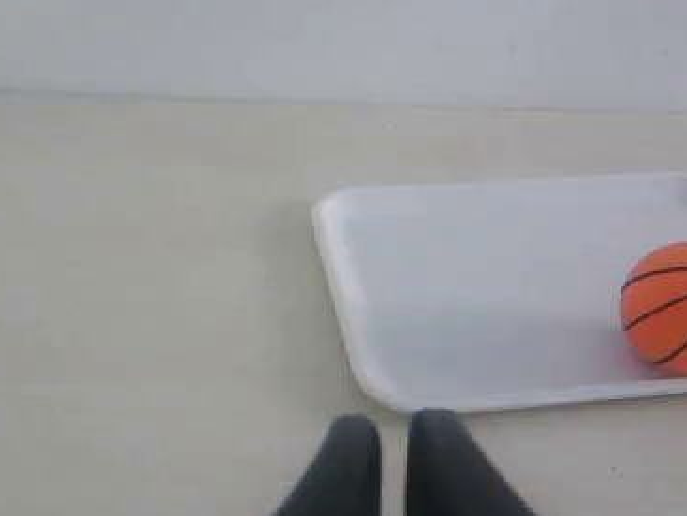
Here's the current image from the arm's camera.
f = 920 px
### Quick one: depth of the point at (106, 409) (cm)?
Approximately 39.7 cm.

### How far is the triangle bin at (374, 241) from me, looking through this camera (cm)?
Not visible.

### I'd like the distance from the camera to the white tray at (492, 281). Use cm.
Approximately 48.3 cm.

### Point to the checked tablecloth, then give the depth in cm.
No checked tablecloth visible.

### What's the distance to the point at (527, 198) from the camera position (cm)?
Approximately 56.0 cm.

